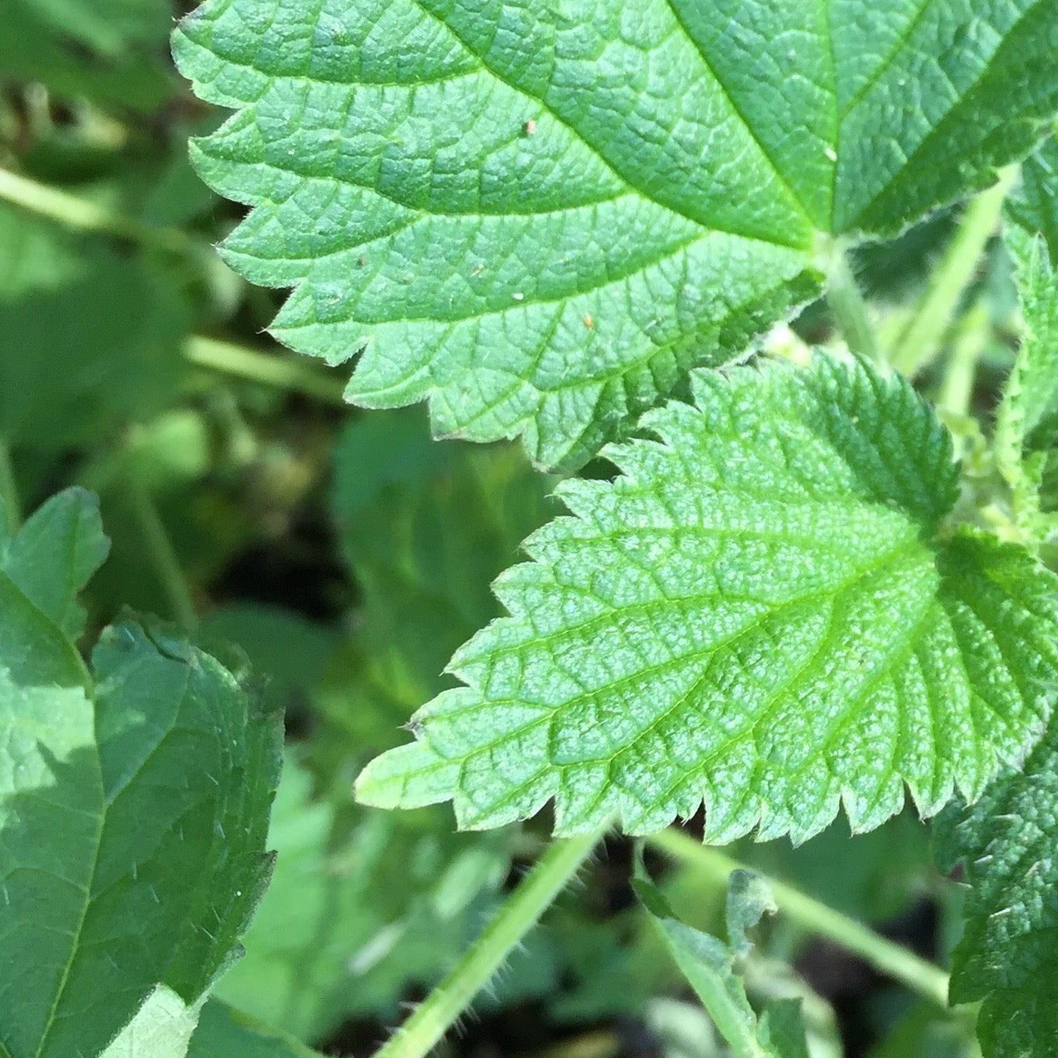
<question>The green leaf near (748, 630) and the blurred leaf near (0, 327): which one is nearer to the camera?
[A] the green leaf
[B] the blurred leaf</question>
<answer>[A]</answer>
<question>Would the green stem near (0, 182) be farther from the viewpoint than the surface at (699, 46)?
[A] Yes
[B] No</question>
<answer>[A]</answer>
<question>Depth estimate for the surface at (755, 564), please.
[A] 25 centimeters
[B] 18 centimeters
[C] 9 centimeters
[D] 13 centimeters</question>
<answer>[B]</answer>
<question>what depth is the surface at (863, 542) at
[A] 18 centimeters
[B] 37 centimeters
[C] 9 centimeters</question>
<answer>[A]</answer>
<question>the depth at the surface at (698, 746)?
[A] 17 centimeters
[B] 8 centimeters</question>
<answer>[A]</answer>
